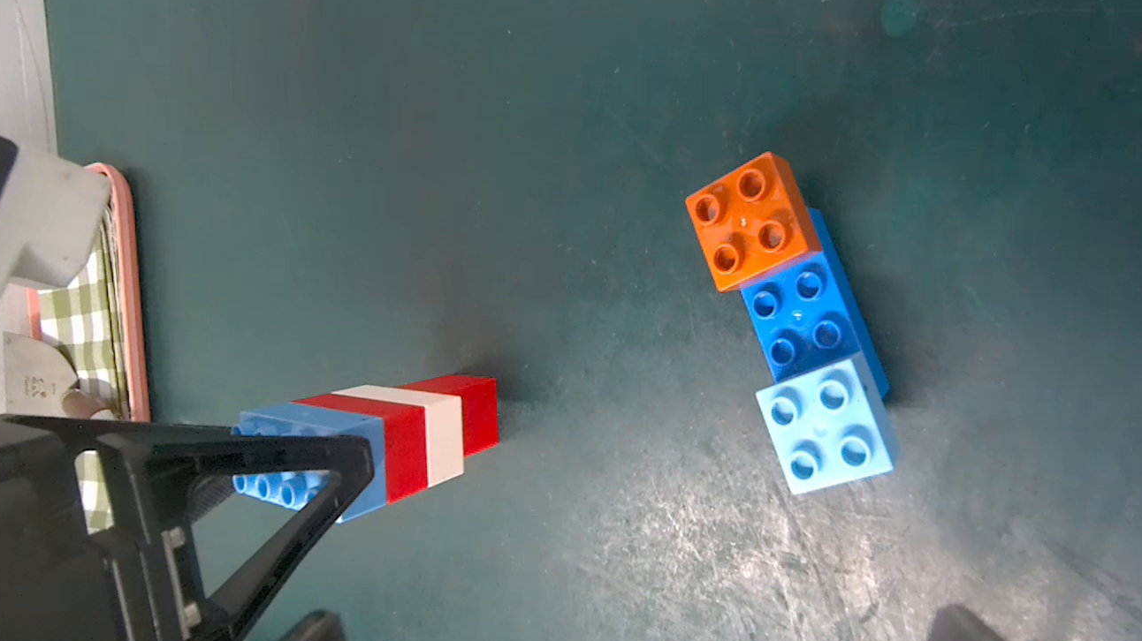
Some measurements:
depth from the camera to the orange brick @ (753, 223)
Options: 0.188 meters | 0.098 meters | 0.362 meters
0.188 meters
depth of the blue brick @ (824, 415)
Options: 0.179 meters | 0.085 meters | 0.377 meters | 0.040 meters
0.179 meters
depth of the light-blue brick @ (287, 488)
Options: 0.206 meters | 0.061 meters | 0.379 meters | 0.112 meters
0.206 meters
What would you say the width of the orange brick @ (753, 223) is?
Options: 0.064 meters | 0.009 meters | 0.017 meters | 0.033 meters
0.033 meters
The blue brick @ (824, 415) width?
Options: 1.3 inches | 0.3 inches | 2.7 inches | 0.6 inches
1.3 inches
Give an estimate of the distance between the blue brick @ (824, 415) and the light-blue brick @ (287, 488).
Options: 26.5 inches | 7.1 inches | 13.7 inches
7.1 inches
